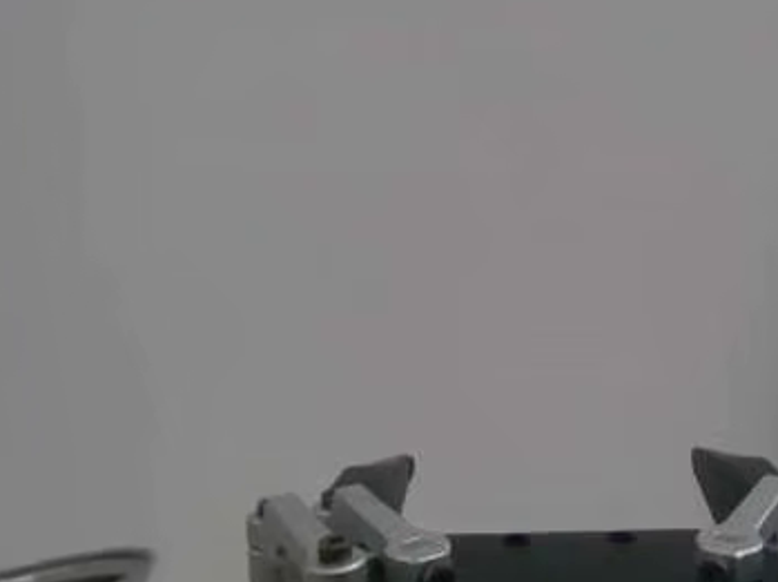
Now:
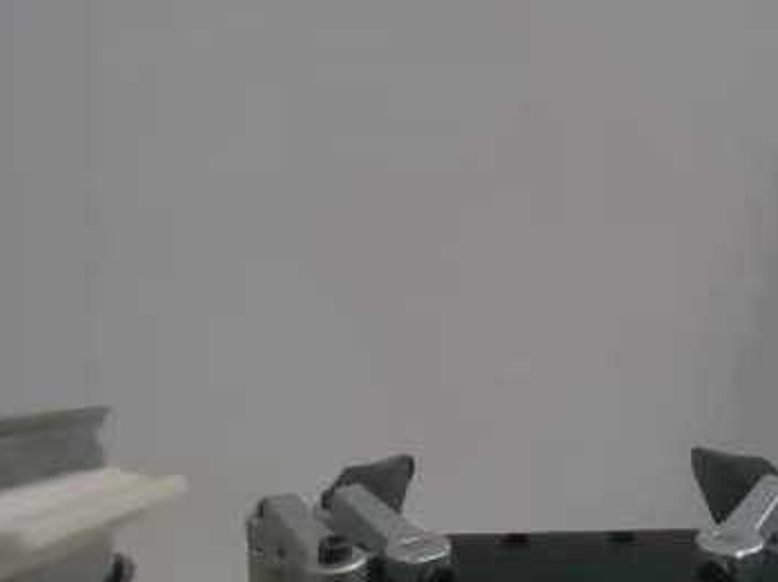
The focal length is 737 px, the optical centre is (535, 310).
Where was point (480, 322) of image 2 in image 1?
[509, 391]
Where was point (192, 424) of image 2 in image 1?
[231, 518]
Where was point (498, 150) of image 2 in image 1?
[513, 217]
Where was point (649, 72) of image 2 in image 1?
[658, 125]
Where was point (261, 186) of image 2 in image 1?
[281, 273]
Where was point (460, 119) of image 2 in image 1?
[472, 189]
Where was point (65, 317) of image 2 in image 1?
[98, 422]
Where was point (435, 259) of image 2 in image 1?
[459, 332]
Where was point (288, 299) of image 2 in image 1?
[316, 384]
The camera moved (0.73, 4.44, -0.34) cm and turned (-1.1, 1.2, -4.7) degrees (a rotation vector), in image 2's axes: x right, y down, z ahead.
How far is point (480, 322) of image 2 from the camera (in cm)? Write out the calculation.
Match in image 1: (509, 391)
Lens distortion: small
With the camera's turn undone = (509, 391) rotated by (1.1, -1.2, 4.7) degrees = (488, 374)
Parallax in y = 374 − 322 = 52 px
Pixels from centre = 374 − 310 = 64 px
Depth = (focal length × move down − pixels from centre × move ahead) ÷ parallax = (737 × 4.44 − 64 × (-0.34)) ÷ 52 = (3272.28 − (-21.76)) ÷ 52 = 3294.04 ÷ 52 = 63.3 cm
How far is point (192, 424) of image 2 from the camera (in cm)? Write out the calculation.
Match in image 1: (231, 518)
Lens distortion: small
With the camera's turn undone = (231, 518) rotated by (1.1, -1.2, 4.7) degrees = (199, 478)
Parallax in y = 478 − 424 = 54 px
Pixels from centre = 478 − 310 = 168 px
Depth = (focal length × move down − pixels from centre × move ahead) ÷ parallax = (737 × 4.44 − 168 × (-0.34)) ÷ 54 = (3272.28 − (-57.12)) ÷ 54 = 3329.4 ÷ 54 = 61.7 cm
